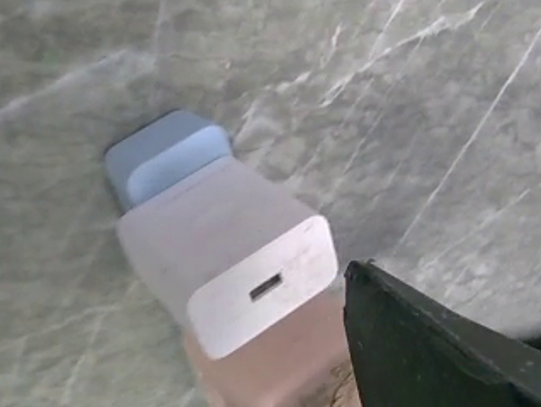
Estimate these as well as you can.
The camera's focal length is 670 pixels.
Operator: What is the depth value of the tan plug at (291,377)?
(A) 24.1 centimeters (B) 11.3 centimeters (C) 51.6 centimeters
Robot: (A) 24.1 centimeters
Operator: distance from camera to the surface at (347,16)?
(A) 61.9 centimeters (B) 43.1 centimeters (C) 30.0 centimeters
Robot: (C) 30.0 centimeters
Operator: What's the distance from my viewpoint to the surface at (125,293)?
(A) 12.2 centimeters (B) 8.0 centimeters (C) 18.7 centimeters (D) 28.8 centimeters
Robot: (D) 28.8 centimeters
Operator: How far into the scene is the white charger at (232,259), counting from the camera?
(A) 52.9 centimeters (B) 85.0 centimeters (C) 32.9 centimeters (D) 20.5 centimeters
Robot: (D) 20.5 centimeters
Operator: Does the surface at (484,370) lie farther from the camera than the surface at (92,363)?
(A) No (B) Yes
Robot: (A) No
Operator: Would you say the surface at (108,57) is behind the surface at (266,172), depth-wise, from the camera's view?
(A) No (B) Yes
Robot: (A) No
